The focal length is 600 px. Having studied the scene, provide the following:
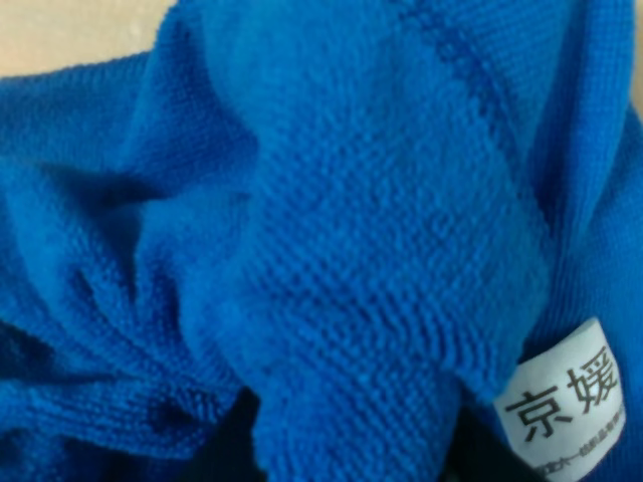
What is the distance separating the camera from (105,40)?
0.152 m

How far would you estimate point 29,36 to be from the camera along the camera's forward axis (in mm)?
155

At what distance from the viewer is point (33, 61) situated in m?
0.155

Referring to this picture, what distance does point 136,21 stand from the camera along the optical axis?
0.151 metres

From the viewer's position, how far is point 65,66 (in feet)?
0.504

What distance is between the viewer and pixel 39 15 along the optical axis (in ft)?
0.506
